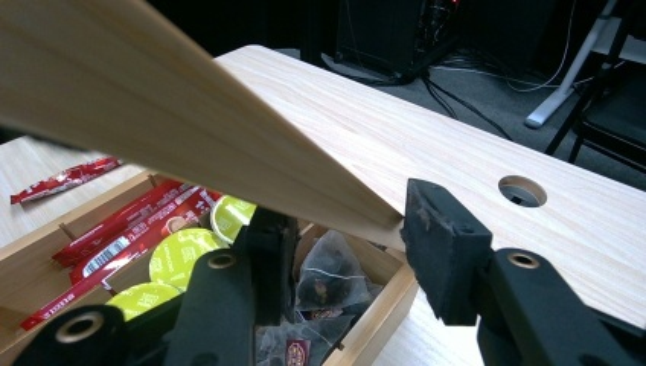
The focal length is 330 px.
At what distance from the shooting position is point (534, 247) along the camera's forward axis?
1.030 ft

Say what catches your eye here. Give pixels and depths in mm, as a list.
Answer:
- loose red packet [66,179]: 371 mm
- tilted lid [229,144]: 51 mm

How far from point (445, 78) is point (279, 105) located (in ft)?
5.366

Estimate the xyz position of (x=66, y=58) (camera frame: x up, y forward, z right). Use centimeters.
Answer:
(1.3, 3.3, -2.6)

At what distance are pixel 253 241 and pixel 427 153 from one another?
1.236 feet

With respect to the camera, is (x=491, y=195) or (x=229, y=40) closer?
(x=491, y=195)

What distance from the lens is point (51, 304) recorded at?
8.21 inches

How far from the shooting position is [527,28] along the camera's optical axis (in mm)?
1459

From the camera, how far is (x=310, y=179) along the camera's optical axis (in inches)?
2.68

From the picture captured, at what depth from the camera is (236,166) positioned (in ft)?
0.177

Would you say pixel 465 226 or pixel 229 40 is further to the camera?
pixel 229 40

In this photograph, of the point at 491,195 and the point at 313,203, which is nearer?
the point at 313,203

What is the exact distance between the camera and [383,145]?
0.426 metres

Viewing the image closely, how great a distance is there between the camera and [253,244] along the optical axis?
0.238 feet

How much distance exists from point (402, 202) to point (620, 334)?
0.301 m

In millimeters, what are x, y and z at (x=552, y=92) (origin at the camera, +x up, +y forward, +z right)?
(481, 1749, 1224)

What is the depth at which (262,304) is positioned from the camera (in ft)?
0.247

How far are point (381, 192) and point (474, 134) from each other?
17.6 centimetres
